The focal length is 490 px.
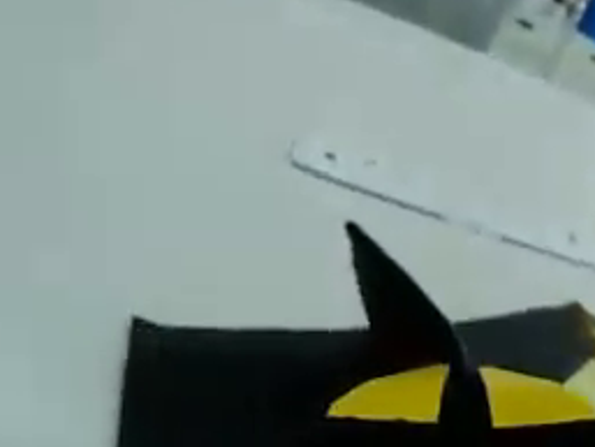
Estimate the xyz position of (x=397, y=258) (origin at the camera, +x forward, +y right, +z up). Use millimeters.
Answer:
(321, 65, -23)

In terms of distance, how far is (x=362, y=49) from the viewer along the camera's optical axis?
64.4cm

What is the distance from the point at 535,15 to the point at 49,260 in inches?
92.47

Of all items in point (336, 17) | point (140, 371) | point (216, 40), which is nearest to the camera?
point (140, 371)

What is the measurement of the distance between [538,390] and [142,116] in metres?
0.35

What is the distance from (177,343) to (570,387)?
0.721 ft

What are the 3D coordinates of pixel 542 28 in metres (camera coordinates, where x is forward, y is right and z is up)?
(1.979, 1.127, 0.927)

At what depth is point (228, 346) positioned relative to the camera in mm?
234

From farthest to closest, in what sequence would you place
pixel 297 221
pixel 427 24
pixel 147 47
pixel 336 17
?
pixel 427 24
pixel 336 17
pixel 147 47
pixel 297 221

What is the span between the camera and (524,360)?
0.863 feet

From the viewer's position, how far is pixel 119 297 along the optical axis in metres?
0.24

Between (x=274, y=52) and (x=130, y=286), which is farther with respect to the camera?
(x=274, y=52)

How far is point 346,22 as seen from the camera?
727 mm

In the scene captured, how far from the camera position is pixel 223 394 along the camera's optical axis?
21.2 centimetres

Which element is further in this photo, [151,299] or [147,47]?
[147,47]

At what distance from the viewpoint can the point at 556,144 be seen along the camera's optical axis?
0.57 meters

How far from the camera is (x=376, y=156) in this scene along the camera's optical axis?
419mm

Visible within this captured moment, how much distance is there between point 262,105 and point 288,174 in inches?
4.06

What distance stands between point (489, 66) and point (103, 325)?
0.79 m

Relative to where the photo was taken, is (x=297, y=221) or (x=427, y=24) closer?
(x=297, y=221)

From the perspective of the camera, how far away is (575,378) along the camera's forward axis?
0.834 ft

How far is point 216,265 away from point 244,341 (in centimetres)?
5.5

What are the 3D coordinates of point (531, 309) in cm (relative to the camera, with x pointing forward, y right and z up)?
(30.1, 15.3, -6.1)
